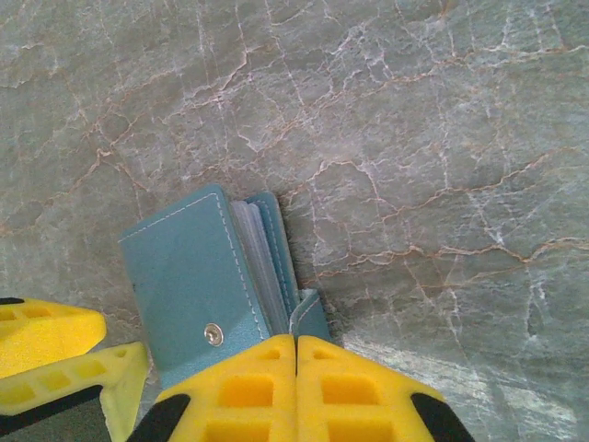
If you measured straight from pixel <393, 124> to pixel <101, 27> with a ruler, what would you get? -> 170 mm
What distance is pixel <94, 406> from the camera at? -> 120 mm
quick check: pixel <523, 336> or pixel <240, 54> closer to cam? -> pixel <523, 336>
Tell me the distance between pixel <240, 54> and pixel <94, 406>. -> 143 mm
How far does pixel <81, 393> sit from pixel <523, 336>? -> 143 mm
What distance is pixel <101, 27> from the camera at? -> 192 mm
